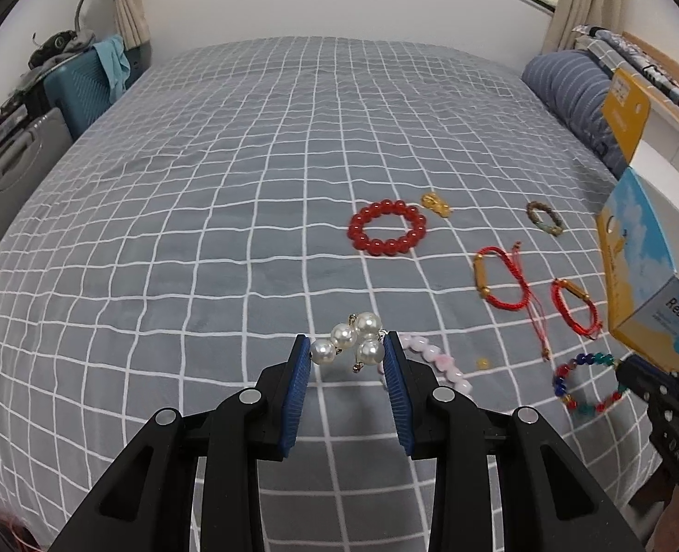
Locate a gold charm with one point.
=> 436,203
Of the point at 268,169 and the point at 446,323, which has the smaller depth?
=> the point at 446,323
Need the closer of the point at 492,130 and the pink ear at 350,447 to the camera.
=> not visible
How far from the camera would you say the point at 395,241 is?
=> 0.245 metres
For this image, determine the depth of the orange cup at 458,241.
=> not in this picture
